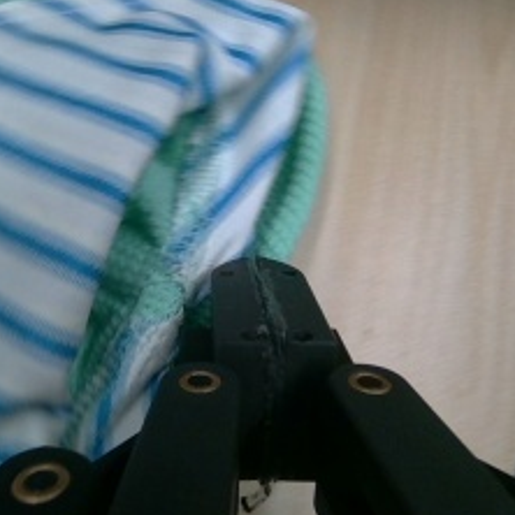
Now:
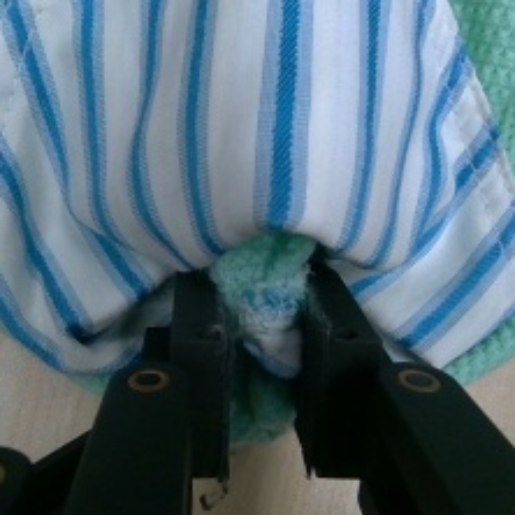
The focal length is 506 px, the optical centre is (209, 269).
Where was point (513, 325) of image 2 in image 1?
out of view
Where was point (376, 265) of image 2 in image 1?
hidden
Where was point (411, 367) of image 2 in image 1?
on the gripper
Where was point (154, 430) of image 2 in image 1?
on the gripper
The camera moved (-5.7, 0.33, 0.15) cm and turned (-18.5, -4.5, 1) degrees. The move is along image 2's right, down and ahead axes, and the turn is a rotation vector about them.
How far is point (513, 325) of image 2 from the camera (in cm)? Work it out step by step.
Same point in image 1: out of view, so can't triangulate
Depth ~ 9.3 cm
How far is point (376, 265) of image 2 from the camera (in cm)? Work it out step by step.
Same point in image 1: hidden, so can't triangulate
Depth ~ 8.4 cm
